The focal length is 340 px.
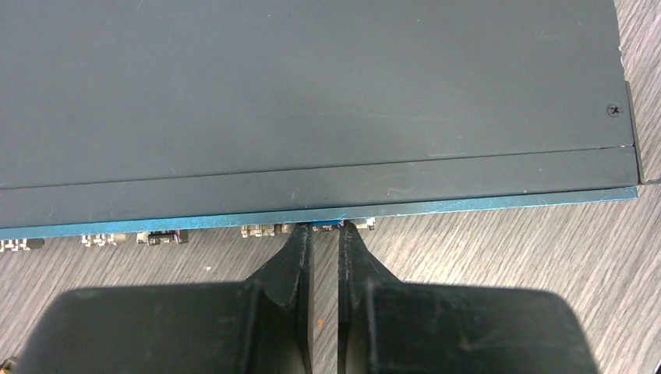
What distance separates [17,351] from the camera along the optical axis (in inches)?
6.71

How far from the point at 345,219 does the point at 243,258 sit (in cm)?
6.8

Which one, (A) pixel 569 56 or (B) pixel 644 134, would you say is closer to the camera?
(A) pixel 569 56

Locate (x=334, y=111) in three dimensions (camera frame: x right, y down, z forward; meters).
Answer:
(0.001, -0.031, 0.132)

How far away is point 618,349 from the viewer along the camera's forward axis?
0.534ft

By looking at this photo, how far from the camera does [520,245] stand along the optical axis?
16.8 cm

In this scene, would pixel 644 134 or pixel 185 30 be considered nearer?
pixel 185 30

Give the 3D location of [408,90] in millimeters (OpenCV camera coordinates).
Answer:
(31, -39, 132)

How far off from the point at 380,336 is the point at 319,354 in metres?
0.071

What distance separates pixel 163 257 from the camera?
17.3cm

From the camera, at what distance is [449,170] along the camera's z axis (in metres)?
0.129

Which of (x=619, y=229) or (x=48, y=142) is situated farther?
(x=619, y=229)

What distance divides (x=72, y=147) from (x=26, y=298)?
99 mm

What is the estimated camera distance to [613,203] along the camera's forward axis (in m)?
0.168

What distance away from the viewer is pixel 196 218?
0.131 meters

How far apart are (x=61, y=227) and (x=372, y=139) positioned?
12.8cm

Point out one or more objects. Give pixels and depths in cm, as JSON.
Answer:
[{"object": "small blue plug", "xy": [326, 223], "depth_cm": 13.3}]

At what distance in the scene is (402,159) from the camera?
0.130m
